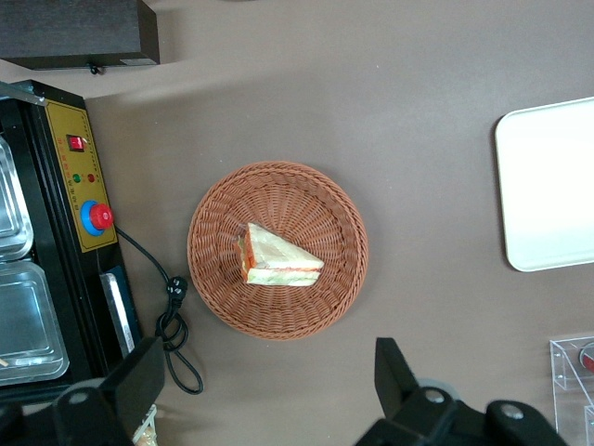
1. Q: in the end effector's frame, how should the end effector translate to align with the round reddish-brown wicker basket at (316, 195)? In mm, please. Count right and down as positive.
[42, -33]
2. Quick check: fingertips to the sandwich, along the approach axis, how far? In mm, please.
353
3. Teleop check — nudging the hand 580 mm forward, would it still be short of the round reddish-brown wicker basket? Return a boolean.
false
4. Does the extended centerline of the gripper come within 40 mm of the sandwich? Return a boolean.
false
